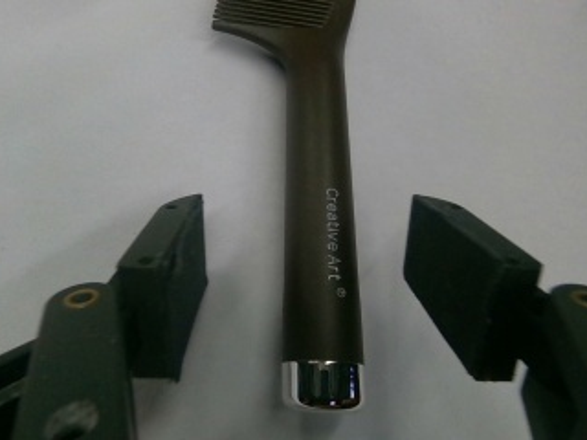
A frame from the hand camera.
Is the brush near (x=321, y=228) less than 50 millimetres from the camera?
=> No.
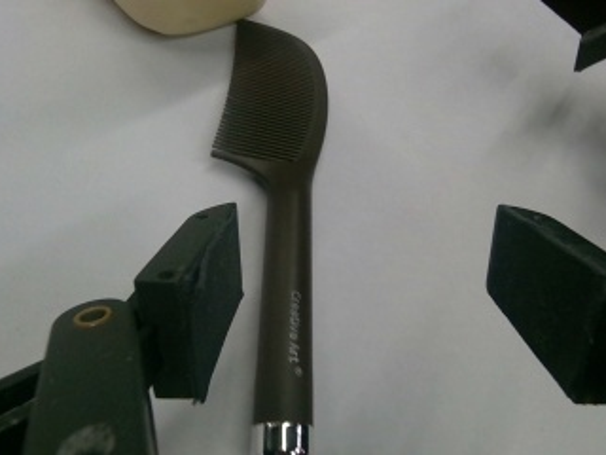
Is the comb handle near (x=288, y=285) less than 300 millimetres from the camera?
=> Yes.
